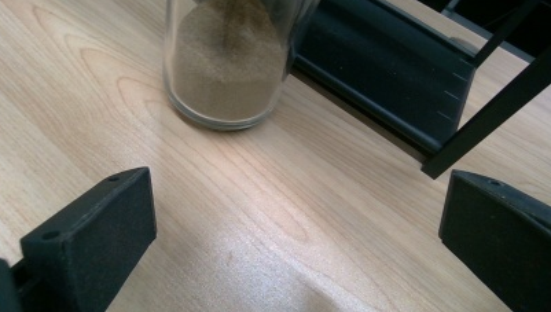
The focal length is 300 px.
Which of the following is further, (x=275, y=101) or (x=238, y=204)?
(x=275, y=101)

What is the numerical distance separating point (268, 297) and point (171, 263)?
0.121ft

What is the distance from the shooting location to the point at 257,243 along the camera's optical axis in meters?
0.119

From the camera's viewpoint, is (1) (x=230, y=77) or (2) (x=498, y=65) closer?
(1) (x=230, y=77)

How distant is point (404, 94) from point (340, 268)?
0.146 meters

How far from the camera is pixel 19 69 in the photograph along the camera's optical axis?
0.137 metres

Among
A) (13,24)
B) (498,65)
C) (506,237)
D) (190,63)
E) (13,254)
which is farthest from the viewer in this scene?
(498,65)

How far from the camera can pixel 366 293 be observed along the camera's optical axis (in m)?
0.120

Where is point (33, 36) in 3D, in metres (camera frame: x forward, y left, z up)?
(0.154, 0.128, 0.063)

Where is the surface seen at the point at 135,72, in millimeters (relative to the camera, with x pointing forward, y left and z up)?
(161, 76, 46)

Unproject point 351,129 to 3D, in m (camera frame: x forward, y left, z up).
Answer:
(0.188, -0.047, 0.016)

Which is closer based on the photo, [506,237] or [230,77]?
[506,237]

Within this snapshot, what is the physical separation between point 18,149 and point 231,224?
88 millimetres

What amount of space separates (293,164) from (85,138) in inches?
3.75

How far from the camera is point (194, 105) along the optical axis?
0.451ft

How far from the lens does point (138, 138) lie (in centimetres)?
13.4

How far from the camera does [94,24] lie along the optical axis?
0.176 m

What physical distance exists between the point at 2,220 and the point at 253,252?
3.36 inches

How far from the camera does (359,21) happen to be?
0.922ft

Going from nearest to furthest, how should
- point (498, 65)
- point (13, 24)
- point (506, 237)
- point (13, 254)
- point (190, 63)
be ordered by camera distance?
point (506, 237) → point (13, 254) → point (190, 63) → point (13, 24) → point (498, 65)

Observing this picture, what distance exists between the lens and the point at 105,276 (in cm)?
6.2

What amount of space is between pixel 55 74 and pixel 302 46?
152 millimetres

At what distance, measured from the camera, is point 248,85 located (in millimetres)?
131
